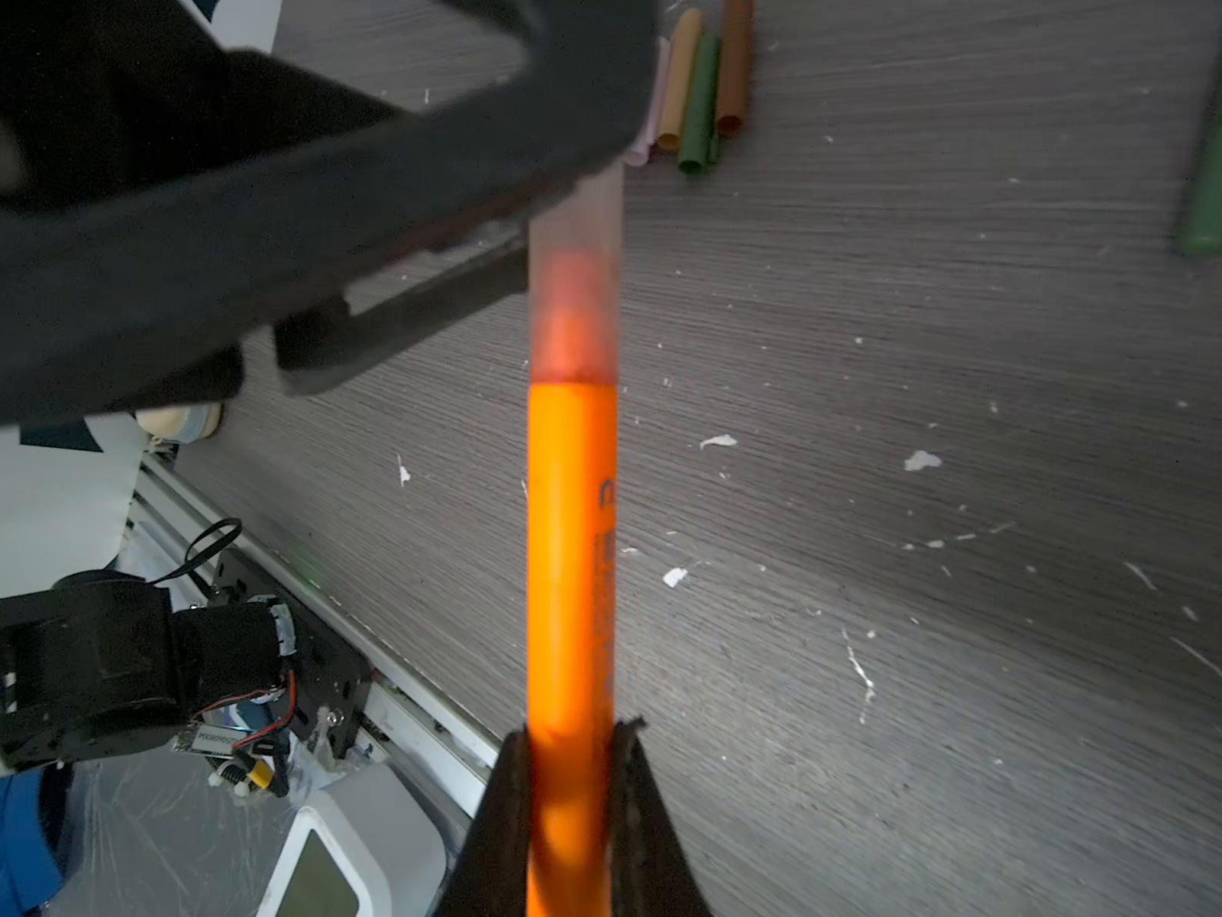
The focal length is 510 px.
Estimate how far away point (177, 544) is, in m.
0.490
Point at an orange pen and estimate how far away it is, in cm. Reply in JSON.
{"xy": [572, 556], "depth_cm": 7.8}
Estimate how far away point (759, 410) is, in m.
0.222
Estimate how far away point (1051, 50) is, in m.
0.181
